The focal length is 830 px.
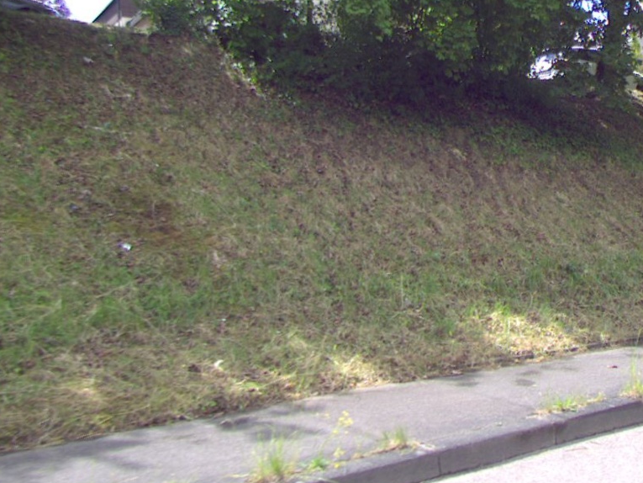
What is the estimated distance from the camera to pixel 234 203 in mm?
9060

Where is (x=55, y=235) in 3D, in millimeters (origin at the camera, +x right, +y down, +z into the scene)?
(-2336, -61, 7794)

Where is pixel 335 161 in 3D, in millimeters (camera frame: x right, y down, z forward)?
(210, -1043, 11210)

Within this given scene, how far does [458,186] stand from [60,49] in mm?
5814

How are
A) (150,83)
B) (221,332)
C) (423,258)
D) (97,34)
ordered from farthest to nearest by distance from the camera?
(97,34)
(150,83)
(423,258)
(221,332)

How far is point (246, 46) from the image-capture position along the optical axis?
44.6 feet

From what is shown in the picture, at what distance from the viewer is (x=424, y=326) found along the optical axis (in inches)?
307

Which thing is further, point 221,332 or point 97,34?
point 97,34

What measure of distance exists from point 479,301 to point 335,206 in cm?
213

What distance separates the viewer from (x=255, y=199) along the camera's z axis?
31.0 feet

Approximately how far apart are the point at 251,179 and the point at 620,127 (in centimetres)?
1017

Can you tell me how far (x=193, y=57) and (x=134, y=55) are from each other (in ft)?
2.84

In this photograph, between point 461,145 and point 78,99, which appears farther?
point 461,145

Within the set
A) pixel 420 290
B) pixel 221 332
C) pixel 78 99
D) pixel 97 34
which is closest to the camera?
pixel 221 332

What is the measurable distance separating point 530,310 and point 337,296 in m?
2.19

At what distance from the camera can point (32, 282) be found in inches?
281

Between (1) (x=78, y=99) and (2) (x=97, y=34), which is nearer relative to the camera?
(1) (x=78, y=99)

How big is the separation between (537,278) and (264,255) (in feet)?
10.8

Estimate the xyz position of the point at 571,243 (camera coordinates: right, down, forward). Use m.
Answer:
(3.38, 0.03, 10.96)

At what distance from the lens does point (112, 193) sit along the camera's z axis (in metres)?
8.77

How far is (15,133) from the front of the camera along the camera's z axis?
9578 mm

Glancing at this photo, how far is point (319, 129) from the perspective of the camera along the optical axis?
39.8 feet

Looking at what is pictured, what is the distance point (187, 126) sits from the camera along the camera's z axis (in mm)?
10643
